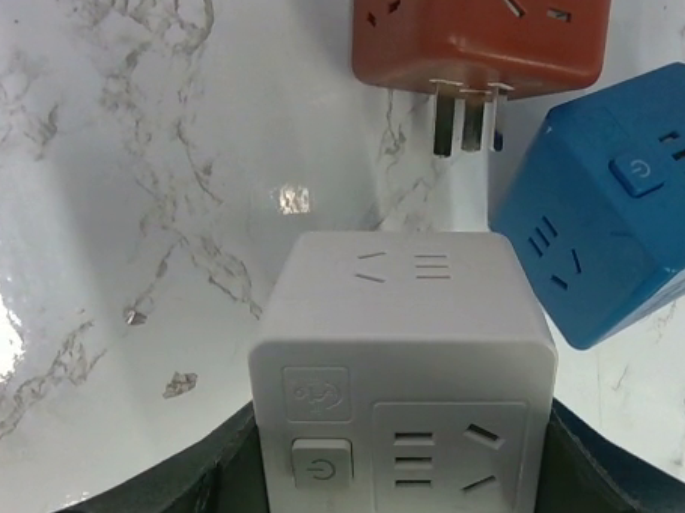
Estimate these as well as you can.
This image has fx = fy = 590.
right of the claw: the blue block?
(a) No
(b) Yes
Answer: b
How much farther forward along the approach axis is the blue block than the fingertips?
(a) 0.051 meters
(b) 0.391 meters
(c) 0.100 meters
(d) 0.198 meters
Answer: a
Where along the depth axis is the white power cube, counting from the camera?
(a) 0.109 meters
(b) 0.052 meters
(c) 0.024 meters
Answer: a
